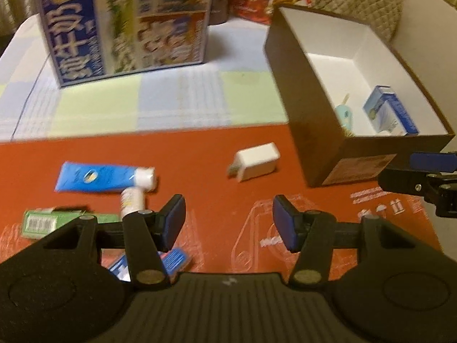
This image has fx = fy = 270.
Q1. Estimate, in the real 3D scene, the distance from the tall blue carton near [126, 14] to the small white bottle near [132, 201]. Tell me briefly.
A1. Somewhere around 272 millimeters.

Q2. Pick the nearer of the blue-and-white packet near [174, 260] and the red mat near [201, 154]. Answer in a sentence.
A2. Pretty sure it's the blue-and-white packet.

Q3. Tell me which of the white charger and the checked cloth is more distant from the lens. Answer in a sentence.
A3. The checked cloth is deeper.

Q4. What's the distance to the green packet near [43, 220] from the camera position? Tell me briefly.
A4. Estimated at 220 millimeters.

